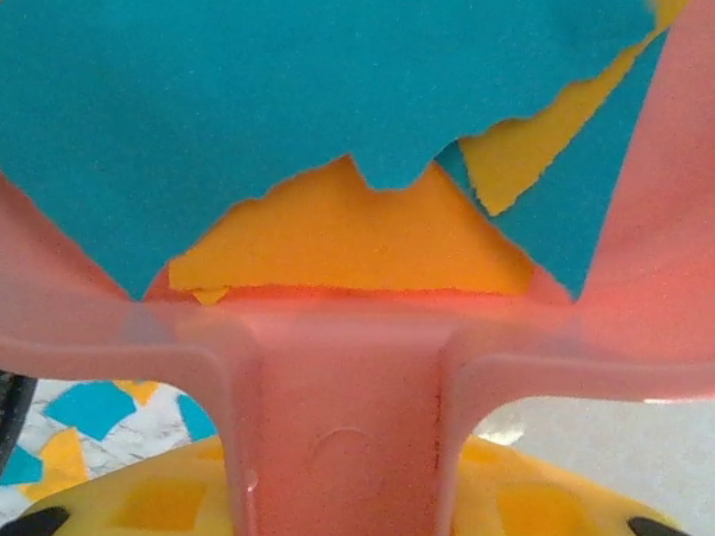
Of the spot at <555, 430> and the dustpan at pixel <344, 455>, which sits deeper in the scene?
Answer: the spot at <555, 430>
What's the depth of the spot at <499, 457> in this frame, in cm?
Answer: about 8.2 cm
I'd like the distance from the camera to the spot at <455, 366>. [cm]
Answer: about 6.0 cm
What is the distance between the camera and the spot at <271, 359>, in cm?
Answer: about 6.5 cm
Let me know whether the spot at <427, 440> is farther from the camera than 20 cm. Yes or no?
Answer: no
